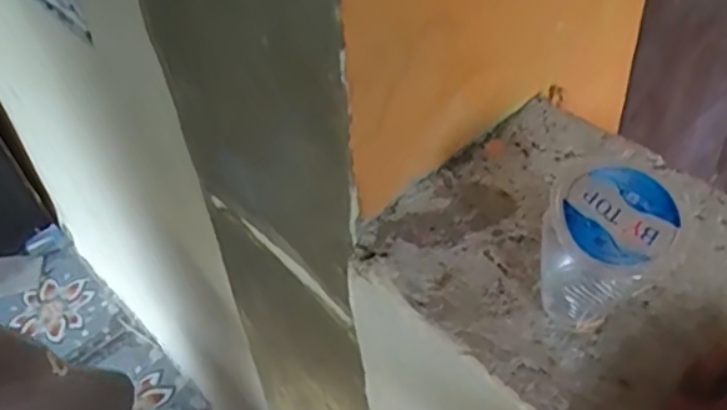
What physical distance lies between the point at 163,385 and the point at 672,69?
4.268 feet

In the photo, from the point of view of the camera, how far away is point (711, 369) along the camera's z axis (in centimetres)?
36.2

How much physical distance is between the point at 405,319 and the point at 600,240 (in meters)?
0.14

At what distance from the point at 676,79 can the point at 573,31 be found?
0.69 m

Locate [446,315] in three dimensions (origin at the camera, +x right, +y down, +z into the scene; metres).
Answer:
(0.051, 0.067, 0.425)

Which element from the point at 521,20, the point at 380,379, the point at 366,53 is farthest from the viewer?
the point at 380,379

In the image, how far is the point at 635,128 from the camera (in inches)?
44.55

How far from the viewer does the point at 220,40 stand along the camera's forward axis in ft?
2.29

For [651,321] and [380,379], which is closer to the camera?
[651,321]

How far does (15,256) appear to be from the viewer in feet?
6.61

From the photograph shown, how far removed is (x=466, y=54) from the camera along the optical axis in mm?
469

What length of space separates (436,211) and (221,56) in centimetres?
33.3

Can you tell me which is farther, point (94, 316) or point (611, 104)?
point (94, 316)

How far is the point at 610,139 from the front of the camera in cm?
52.0

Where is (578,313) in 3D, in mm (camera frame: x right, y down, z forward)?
(124, 62, 400)

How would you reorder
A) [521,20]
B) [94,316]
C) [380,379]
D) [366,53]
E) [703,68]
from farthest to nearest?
1. [94,316]
2. [703,68]
3. [380,379]
4. [521,20]
5. [366,53]

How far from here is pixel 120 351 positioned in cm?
176.0

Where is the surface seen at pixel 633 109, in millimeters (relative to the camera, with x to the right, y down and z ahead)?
(418, -148, 1078)

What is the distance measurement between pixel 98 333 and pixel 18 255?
44.1 cm

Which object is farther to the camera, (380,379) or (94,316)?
(94,316)

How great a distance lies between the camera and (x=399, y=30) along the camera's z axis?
1.348 feet

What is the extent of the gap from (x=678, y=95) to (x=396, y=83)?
93.1cm

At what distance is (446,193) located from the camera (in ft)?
1.65
